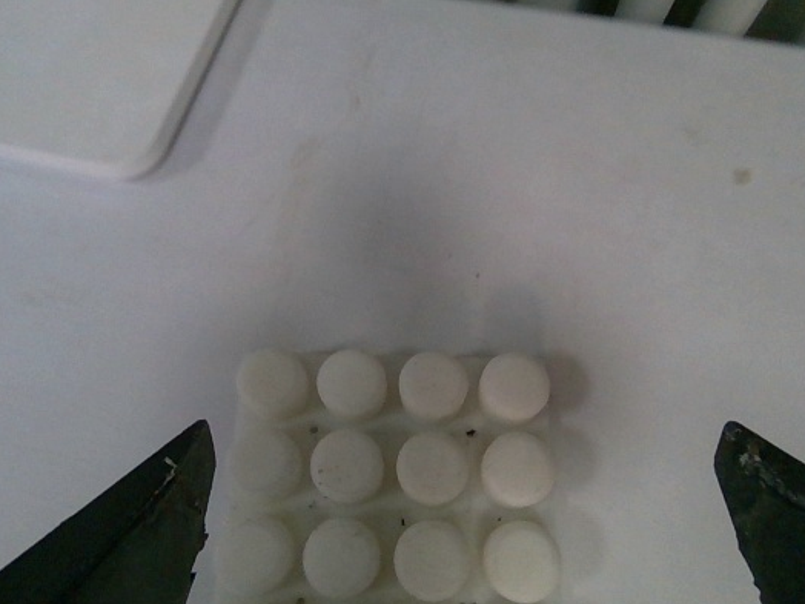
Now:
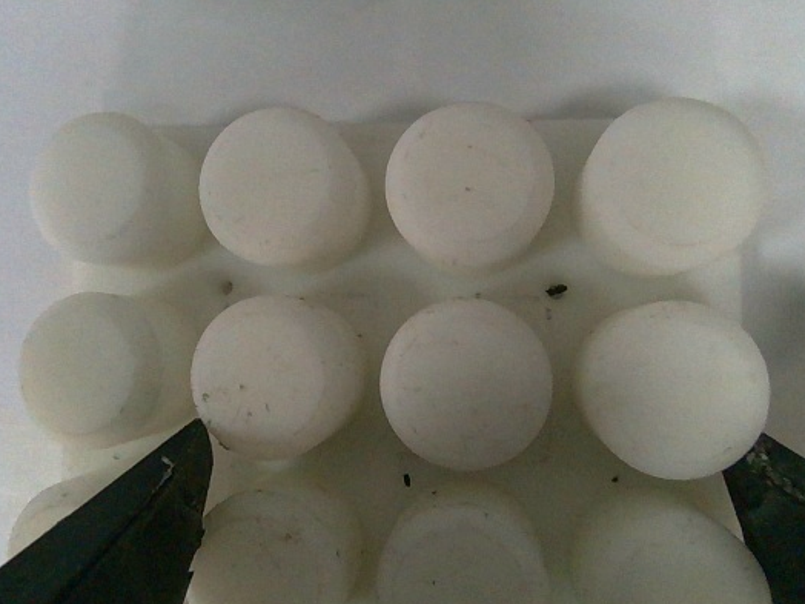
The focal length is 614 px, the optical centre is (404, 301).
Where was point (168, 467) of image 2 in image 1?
on the gripper
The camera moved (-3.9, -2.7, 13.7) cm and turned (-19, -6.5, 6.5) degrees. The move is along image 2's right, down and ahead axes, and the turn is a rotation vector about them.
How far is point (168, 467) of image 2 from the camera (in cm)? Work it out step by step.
Match in image 1: it moves with the camera, so can't triangulate
Depth by eye ≈ 8.4 cm
